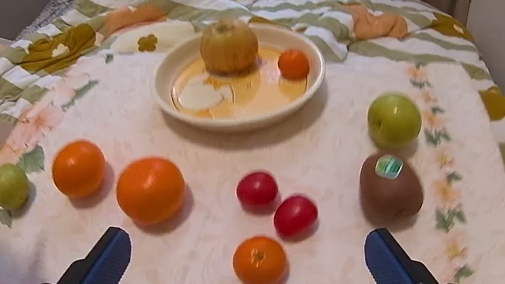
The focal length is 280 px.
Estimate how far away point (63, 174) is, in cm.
22.0
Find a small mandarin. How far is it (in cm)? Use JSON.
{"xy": [293, 64], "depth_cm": 30.8}
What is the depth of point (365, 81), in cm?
32.5
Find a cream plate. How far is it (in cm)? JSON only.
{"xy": [241, 122], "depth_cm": 24.6}
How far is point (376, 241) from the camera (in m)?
0.098
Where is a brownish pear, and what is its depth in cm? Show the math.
Position in the image: (228, 48)
Edge pixels: (199, 48), (258, 48)
Apparent span = 258 - 199 = 59 px
Actual span ~ 7.1 cm
Depth = focal length * actual span / apparent span = 280 * 7.1 / 59 = 33.7 cm
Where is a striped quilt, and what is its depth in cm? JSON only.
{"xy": [199, 0], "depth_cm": 89.1}
